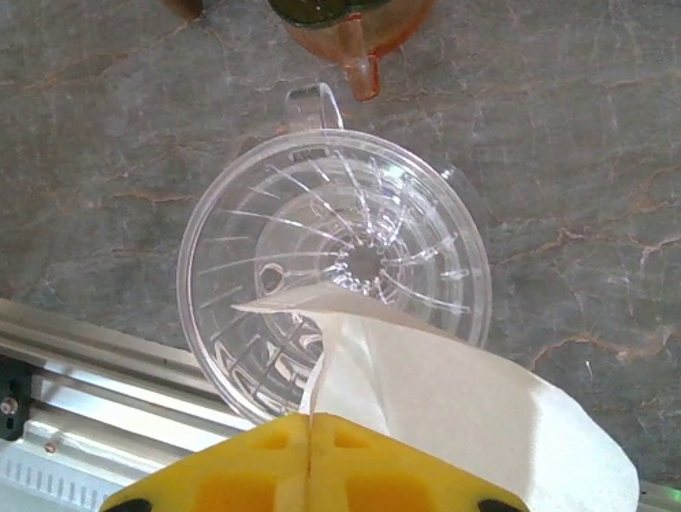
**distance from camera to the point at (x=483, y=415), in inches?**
5.4 in.

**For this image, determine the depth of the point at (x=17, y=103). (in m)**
0.407 m.

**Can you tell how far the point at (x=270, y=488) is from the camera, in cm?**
7.0 cm.

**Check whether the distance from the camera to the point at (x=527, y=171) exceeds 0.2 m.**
Yes.

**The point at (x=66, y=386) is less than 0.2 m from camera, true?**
No.

